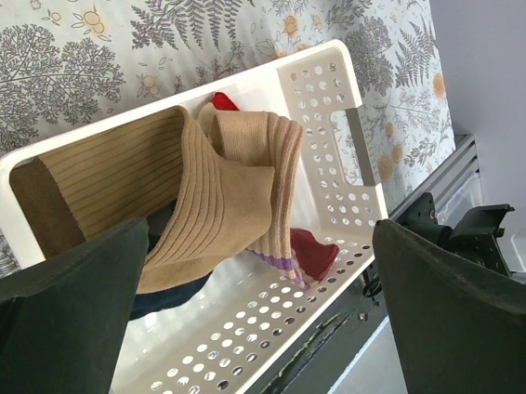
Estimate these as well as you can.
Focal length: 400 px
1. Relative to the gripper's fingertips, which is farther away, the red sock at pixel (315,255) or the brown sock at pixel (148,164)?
The red sock.
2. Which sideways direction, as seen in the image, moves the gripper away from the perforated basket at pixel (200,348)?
Right.
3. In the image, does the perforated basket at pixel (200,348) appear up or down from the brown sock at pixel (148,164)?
Down.
